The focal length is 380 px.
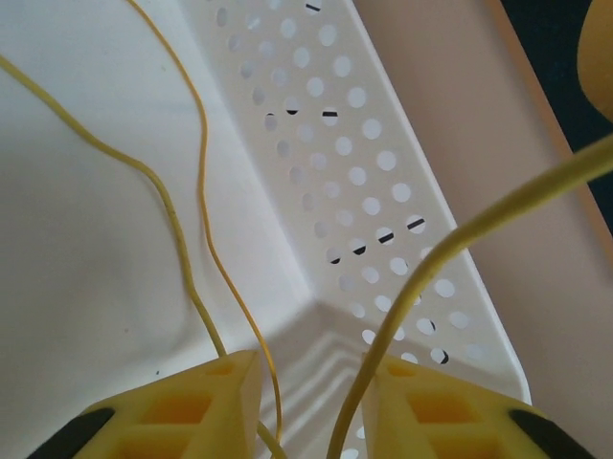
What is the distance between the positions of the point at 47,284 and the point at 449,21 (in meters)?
0.403

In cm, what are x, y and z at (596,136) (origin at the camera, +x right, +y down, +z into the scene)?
(25.1, -8.2, 32.3)

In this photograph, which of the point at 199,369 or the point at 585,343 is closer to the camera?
the point at 199,369

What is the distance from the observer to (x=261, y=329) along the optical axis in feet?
0.562

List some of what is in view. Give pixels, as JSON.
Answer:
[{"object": "yellow cable", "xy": [178, 225]}]

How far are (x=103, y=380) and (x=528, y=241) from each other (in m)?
0.380

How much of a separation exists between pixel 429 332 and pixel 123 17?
19.8 centimetres

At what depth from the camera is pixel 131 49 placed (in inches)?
6.70

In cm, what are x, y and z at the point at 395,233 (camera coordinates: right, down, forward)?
(3.9, 0.1, 16.3)

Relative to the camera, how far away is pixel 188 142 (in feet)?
0.577

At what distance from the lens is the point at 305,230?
0.195 metres

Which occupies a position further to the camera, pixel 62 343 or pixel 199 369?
pixel 62 343

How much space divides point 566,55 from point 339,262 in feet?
0.984

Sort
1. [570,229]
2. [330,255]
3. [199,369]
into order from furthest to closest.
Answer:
[570,229] > [330,255] > [199,369]

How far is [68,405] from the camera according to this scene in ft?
0.371

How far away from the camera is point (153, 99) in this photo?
0.170 m

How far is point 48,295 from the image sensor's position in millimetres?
119

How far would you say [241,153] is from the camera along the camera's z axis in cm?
19.8
